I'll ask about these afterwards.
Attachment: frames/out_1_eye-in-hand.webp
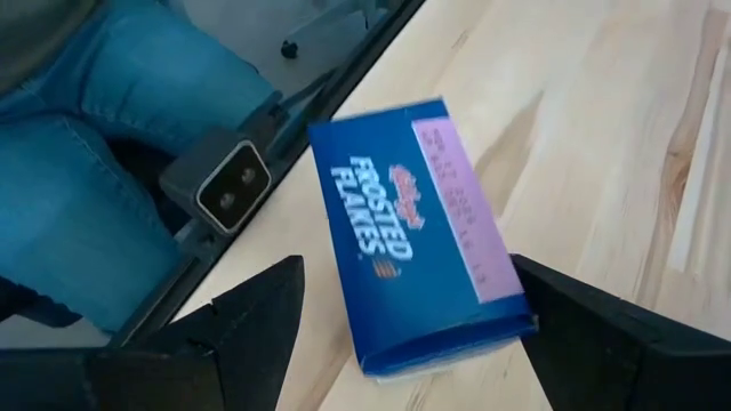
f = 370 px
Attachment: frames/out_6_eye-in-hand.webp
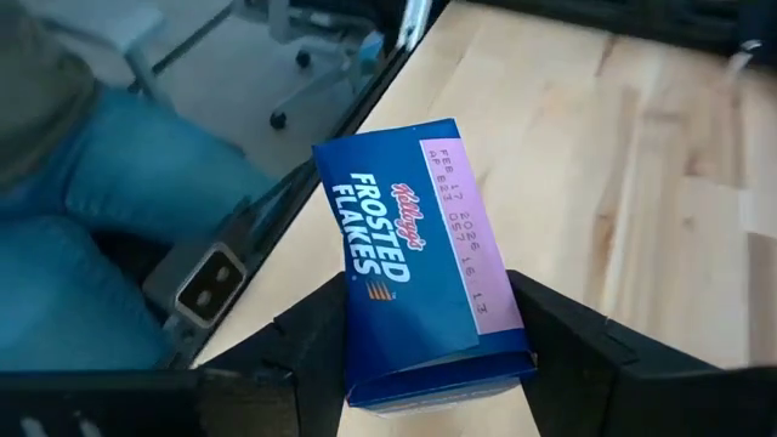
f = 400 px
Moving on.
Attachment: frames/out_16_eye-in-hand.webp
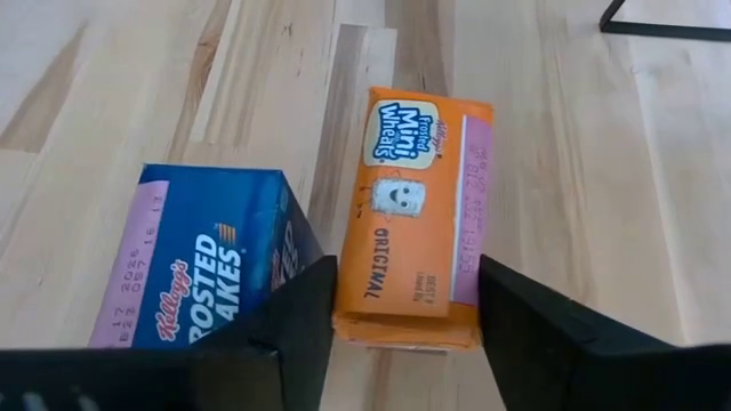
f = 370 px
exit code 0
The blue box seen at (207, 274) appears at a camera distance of 9.3 cm.
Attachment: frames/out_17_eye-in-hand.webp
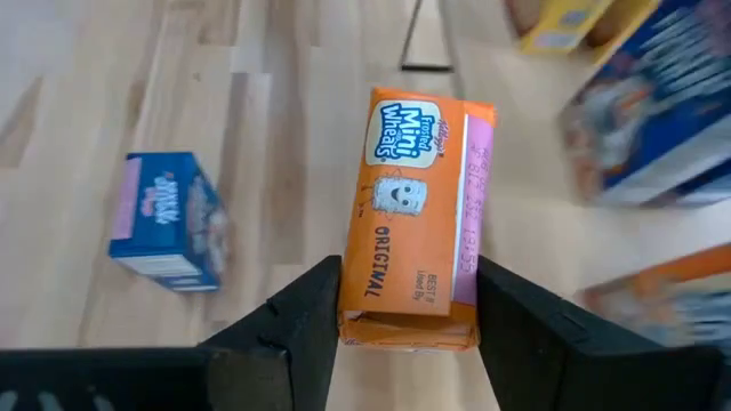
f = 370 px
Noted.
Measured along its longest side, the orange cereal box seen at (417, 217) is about 7.2 cm.
